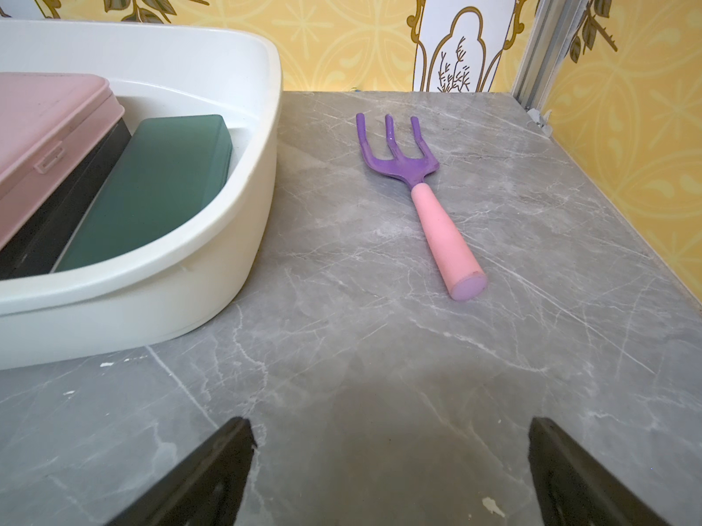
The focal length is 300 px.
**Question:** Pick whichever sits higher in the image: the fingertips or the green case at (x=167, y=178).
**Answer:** the green case at (x=167, y=178)

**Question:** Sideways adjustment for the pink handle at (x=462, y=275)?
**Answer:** 2.0 inches to the right

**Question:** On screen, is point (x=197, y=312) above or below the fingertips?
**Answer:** above

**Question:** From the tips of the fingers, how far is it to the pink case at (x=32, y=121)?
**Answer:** 11.4 inches

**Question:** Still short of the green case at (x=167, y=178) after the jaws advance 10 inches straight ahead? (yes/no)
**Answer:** no

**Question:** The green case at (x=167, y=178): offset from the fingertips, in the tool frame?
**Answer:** 6.3 inches to the left, 1.7 inches up, 6.2 inches forward

